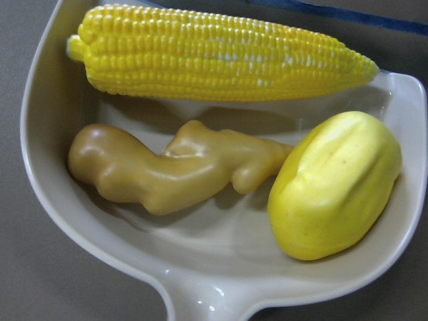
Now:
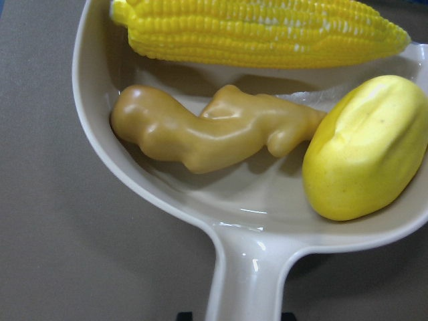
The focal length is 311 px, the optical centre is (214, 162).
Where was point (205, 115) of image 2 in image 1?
[167, 153]
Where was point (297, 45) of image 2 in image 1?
[260, 80]
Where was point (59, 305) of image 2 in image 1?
out of view
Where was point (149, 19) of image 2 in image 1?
[104, 57]
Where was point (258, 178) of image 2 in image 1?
[226, 214]
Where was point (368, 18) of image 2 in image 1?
[332, 51]
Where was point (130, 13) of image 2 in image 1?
[86, 51]
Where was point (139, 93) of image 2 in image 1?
[97, 133]
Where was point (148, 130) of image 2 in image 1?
[104, 173]
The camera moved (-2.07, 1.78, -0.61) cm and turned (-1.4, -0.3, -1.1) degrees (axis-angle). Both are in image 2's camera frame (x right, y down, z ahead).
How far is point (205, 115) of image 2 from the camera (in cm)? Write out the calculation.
In image 1: (167, 153)
Lens distortion: small
Without the rotation = (167, 153) rotated by (1.4, 0.3, 1.1) degrees = (169, 145)
Disparity in x = 169 − 205 = -36 px
Pixels from centre = 169 − 214 = -45 px
Depth = (focal length × move right − pixels from centre × move ahead) ÷ disparity = (311 × (-2.07) − (-45) × (-0.61)) ÷ (-36) = (-643.77 − 27.45) ÷ (-36) = -671.22 ÷ (-36) = 18.6 cm
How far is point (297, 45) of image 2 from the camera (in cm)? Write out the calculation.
In image 1: (260, 80)
Lens distortion: small
Without the rotation = (260, 80) rotated by (1.4, 0.3, 1.1) degrees = (264, 73)
Disparity in x = 264 − 297 = -33 px
Pixels from centre = 264 − 214 = 50 px
Depth = (focal length × move right − pixels from centre × move ahead) ÷ disparity = (311 × (-2.07) − 50 × (-0.61)) ÷ (-33) = (-643.77 − (-30.5)) ÷ (-33) = -613.27 ÷ (-33) = 18.6 cm
